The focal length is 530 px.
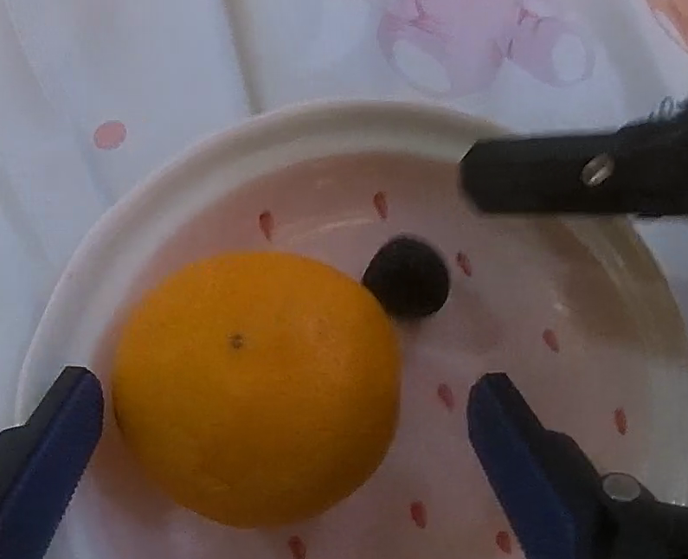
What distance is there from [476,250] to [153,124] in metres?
0.109

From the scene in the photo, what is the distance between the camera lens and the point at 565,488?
77mm

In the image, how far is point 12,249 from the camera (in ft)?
0.424

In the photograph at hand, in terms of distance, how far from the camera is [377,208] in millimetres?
160

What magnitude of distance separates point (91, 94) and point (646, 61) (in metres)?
0.228

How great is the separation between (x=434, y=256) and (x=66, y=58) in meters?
0.135

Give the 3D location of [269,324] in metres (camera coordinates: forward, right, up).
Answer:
(0.103, -0.014, -0.009)

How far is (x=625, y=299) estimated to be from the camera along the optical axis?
159 millimetres

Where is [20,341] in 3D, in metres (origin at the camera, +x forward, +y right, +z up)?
(0.123, -0.085, -0.018)

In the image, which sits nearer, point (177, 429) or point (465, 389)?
point (177, 429)

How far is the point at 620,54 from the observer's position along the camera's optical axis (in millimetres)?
201

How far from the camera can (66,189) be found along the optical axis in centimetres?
13.8

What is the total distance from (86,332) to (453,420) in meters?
0.107

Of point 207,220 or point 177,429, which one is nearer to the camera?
point 177,429

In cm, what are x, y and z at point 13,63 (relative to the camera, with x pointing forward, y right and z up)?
(14.2, -10.9, 7.1)

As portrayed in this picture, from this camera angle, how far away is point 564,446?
0.088m

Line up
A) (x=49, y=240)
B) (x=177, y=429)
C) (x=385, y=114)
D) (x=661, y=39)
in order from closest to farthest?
(x=177, y=429), (x=49, y=240), (x=385, y=114), (x=661, y=39)

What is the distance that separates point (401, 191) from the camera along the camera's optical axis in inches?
6.33

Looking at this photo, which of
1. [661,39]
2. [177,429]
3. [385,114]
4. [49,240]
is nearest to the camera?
[177,429]

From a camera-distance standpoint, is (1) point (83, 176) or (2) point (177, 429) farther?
(1) point (83, 176)

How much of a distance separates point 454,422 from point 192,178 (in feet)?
0.341

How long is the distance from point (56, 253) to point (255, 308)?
0.069 m

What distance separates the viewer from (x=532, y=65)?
0.635ft
